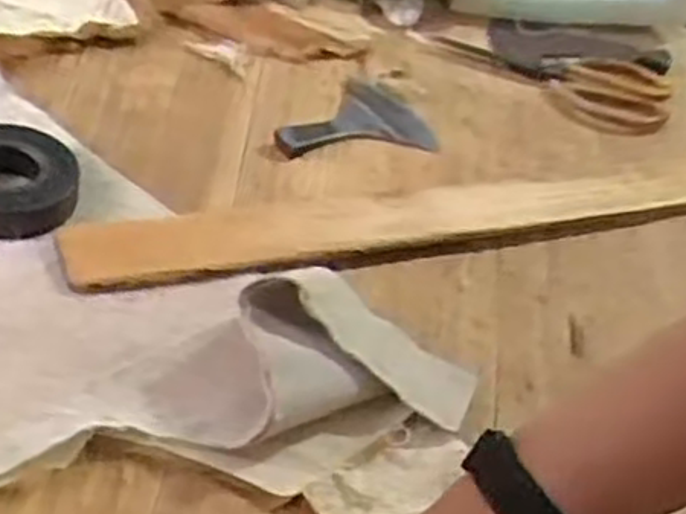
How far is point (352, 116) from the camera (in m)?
0.772
